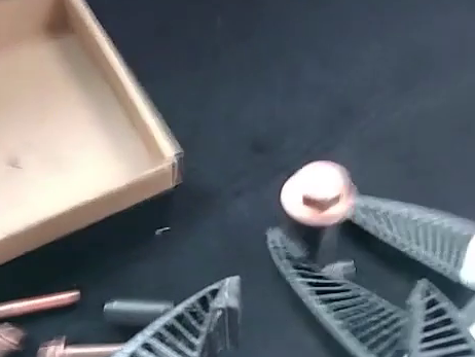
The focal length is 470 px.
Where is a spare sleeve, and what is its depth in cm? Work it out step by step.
Location: (136, 311)
Edge pixels: (137, 325), (138, 299)
Size in pixels = sqrt((138 - 137)**2 + (325 - 299)**2) = 26 px
Actual size ~ 1.5 cm
Distance from the camera = focal length * actual size / size in pixels = 470 * 1.5 / 26 = 27.1 cm
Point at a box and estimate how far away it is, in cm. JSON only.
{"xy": [70, 209], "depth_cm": 25.4}
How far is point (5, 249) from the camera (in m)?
0.255
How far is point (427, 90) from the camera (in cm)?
39.5
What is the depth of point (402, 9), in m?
0.420
